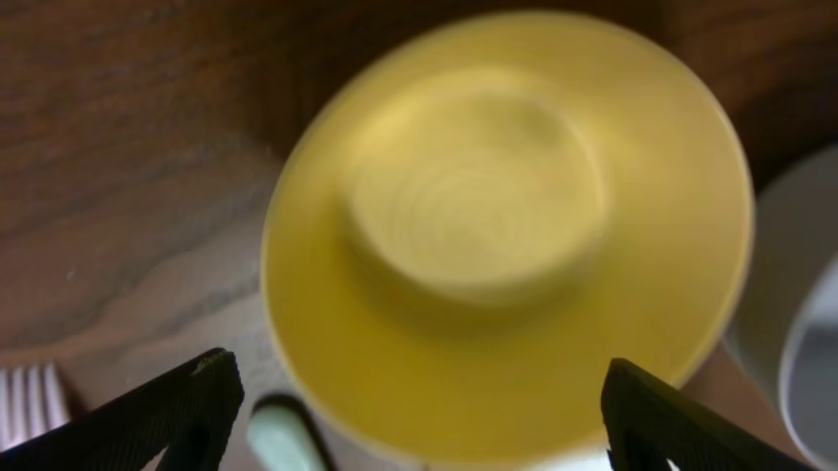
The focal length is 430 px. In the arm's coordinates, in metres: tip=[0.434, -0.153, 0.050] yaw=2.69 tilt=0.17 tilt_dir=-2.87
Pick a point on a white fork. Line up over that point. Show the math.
White fork: at (33, 410)
Where the gripper would land: (394, 284)
Error right in the image ≈ -0.132 m
Error up in the image ≈ -0.047 m
Image right, in the arm's axes = (cos(yaw), sin(yaw)) = (cos(2.69), sin(2.69)) = (-0.900, 0.436)
Image up, in the arm's axes = (-sin(yaw), cos(yaw)) = (-0.436, -0.900)
Move = error right * image right + error up * image up = -0.132 * (-0.900, 0.436) + (-0.047) * (-0.436, -0.900) = (0.139, -0.015) m
Goal = tip + move = (0.434, -0.153) + (0.139, -0.015) = (0.573, -0.168) m
Length of the move = sqrt(0.139^2 + (-0.015)^2) = 0.140 m
Already lined up (within 0.02 m)? 0.140 >= 0.02, so no
